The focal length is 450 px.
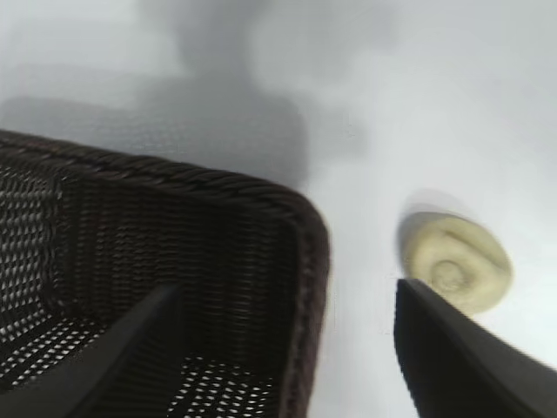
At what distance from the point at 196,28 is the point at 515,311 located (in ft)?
0.992

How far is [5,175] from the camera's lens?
33.9 centimetres

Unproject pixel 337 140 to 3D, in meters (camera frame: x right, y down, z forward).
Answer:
(0.040, -0.042, 0.317)

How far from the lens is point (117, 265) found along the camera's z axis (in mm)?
366

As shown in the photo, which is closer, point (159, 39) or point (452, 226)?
point (452, 226)

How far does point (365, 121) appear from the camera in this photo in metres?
0.312

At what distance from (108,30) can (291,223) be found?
257 millimetres

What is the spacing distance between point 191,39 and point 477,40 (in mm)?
205

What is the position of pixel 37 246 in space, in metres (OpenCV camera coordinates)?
(-0.202, 0.039, 0.374)

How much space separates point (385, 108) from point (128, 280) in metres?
0.241

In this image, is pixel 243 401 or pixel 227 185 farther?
pixel 243 401

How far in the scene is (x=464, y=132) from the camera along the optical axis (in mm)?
295

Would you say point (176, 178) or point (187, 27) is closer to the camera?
point (176, 178)

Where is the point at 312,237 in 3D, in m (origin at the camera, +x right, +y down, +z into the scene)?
(0.015, 0.019, 0.218)

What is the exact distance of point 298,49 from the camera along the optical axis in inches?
12.78

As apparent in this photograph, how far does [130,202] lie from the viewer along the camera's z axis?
0.360 metres

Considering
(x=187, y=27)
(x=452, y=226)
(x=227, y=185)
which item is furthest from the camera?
(x=187, y=27)

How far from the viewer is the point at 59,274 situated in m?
0.384

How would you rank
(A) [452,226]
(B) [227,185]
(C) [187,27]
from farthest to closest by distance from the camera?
(C) [187,27]
(A) [452,226]
(B) [227,185]

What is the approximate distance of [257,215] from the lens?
0.330 meters

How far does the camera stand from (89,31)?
373 millimetres

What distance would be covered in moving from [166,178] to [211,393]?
0.169 meters

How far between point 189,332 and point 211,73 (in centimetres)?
20.1
